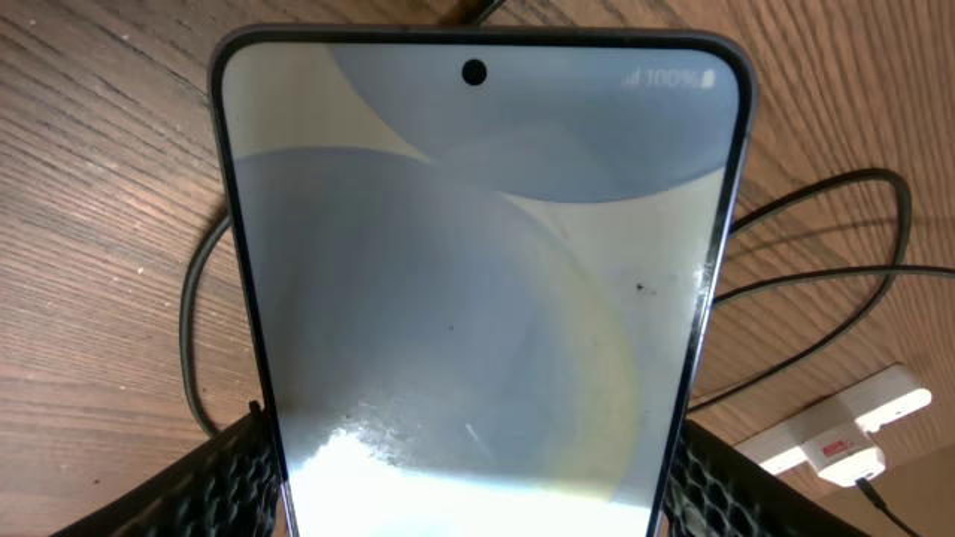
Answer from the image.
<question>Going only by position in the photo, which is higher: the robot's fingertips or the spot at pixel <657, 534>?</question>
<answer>the robot's fingertips</answer>
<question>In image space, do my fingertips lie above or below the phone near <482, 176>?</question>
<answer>below</answer>
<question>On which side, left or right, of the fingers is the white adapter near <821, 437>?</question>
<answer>right</answer>
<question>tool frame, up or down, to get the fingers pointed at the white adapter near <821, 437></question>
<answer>down</answer>
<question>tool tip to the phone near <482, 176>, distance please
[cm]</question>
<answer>5.4 cm</answer>
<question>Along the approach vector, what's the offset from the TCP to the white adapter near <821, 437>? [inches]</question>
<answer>9.1 in</answer>
